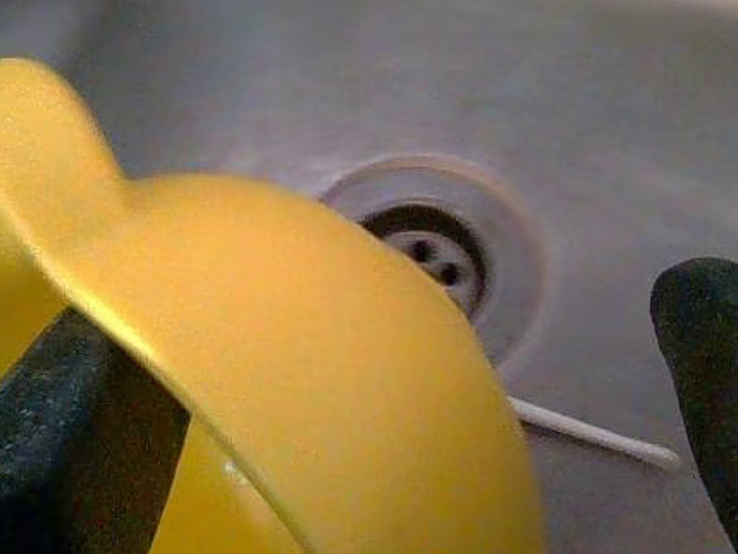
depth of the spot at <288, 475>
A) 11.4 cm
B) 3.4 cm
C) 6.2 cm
C
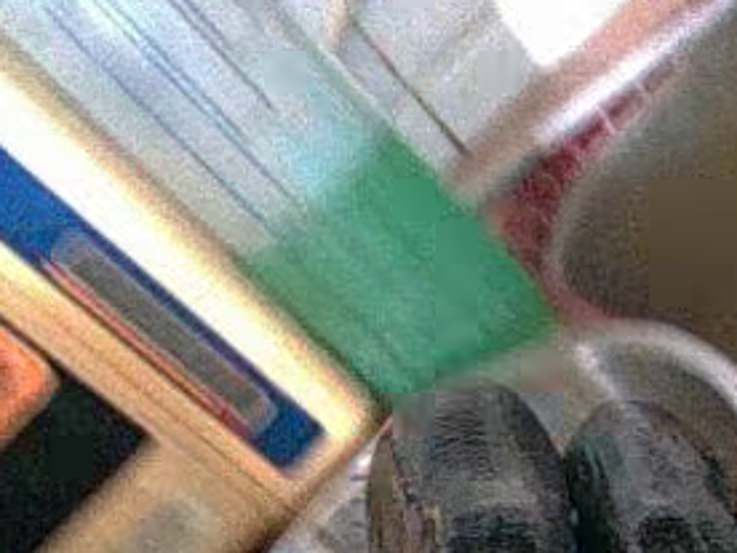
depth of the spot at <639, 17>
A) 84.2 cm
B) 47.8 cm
B
